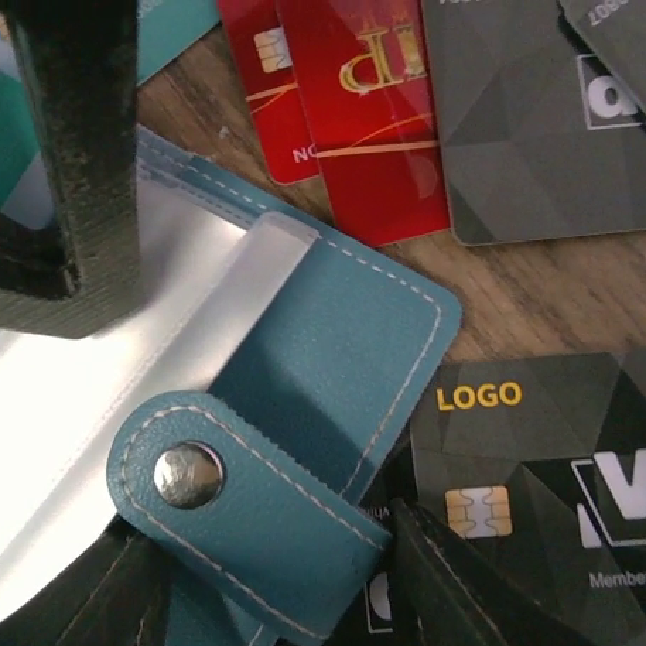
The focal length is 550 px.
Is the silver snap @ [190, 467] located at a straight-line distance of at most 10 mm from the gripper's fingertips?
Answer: No
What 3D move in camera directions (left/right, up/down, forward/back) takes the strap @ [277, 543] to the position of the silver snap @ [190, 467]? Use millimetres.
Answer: 12 mm left / 11 mm up / 1 mm back
